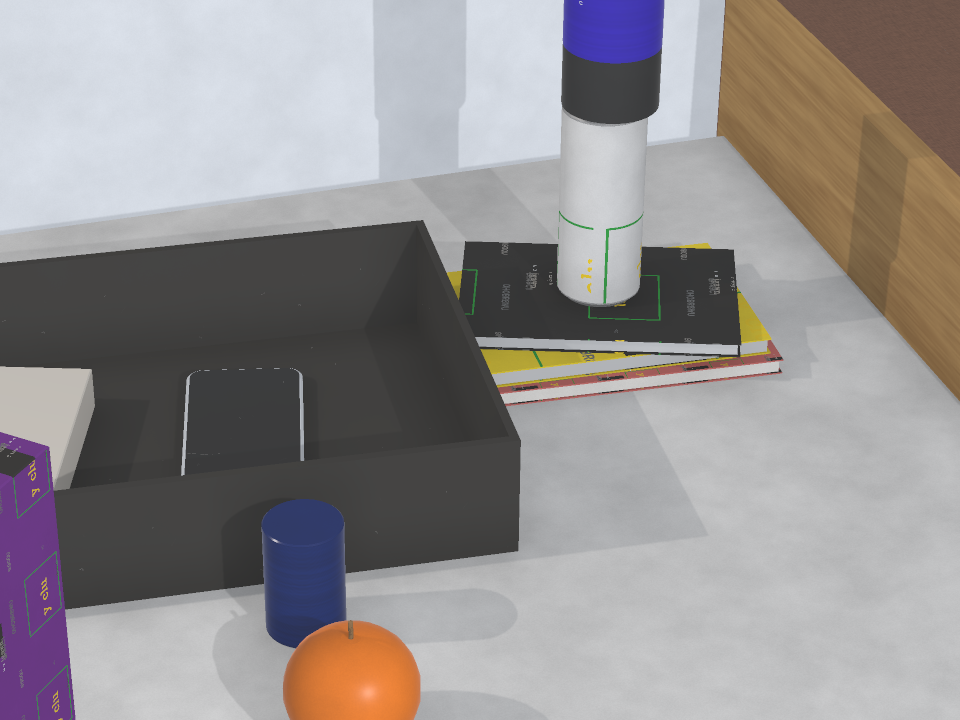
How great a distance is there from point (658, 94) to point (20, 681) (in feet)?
1.87

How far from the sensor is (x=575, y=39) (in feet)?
4.91

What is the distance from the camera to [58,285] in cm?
155.6

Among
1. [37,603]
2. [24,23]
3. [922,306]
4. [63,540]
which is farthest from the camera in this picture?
[24,23]

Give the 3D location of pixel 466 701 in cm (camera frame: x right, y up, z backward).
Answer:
(-0.7, -17.8, -130.7)

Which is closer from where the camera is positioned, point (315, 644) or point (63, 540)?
point (315, 644)

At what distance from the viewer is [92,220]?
5.946 feet

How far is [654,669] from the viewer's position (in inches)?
52.40

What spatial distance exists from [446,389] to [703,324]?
0.17m

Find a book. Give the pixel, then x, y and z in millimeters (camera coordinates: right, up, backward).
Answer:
(648, 323), at (106, 23, -1575)

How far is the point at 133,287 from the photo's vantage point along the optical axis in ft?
5.14

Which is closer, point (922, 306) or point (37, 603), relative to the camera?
point (37, 603)

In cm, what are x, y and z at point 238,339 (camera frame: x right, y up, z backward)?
(-15.4, 1.3, -160.5)

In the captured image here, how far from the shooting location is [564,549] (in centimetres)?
142.2

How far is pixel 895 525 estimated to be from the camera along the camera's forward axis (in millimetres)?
1445

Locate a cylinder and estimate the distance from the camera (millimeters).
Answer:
[303, 569], 1315 millimeters

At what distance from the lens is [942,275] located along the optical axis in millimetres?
1556

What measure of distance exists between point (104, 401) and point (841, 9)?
250.1 cm

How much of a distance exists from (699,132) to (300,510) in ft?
2.31
